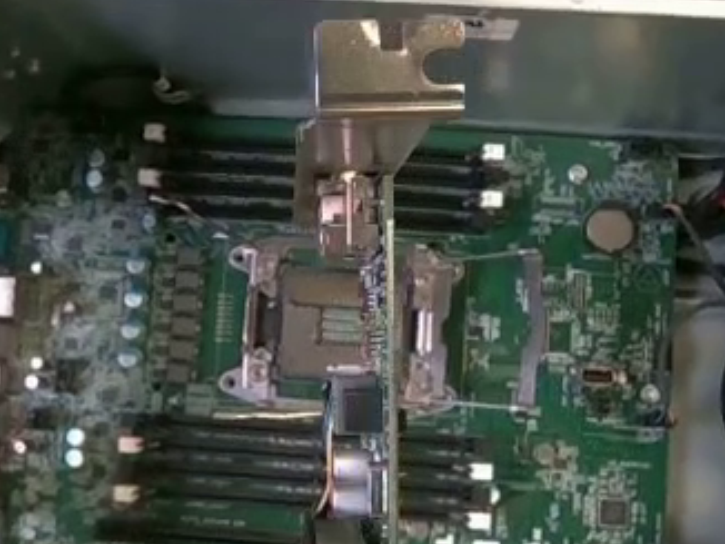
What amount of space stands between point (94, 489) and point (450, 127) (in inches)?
8.79

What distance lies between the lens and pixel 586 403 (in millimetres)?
377

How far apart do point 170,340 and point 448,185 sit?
139 mm

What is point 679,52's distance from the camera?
28.1 centimetres

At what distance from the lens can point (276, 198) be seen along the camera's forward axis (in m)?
0.389

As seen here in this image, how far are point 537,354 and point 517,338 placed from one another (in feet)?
0.035

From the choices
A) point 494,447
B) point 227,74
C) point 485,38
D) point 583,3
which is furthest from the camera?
point 494,447

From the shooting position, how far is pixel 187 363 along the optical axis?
1.237 ft

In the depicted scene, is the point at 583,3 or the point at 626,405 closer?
the point at 583,3

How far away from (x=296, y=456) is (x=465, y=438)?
0.072 metres

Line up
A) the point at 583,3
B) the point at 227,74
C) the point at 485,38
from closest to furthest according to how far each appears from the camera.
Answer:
1. the point at 583,3
2. the point at 485,38
3. the point at 227,74

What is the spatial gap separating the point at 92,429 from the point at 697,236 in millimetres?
265

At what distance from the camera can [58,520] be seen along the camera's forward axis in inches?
14.59

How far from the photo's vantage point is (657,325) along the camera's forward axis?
0.382 metres

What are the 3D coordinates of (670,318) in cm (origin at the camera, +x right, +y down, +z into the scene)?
(13.0, 2.0, 38.2)

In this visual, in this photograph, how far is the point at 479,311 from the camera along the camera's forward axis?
0.382 m

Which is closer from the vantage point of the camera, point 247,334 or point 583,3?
point 583,3

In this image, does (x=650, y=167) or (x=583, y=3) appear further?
(x=650, y=167)

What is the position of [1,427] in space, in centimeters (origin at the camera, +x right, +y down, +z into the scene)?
(-15.8, 6.8, 36.6)

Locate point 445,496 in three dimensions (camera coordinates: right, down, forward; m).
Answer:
(0.034, 0.094, 0.365)

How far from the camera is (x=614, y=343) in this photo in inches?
15.01

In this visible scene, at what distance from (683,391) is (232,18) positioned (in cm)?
24.9

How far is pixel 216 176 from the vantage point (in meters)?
0.389
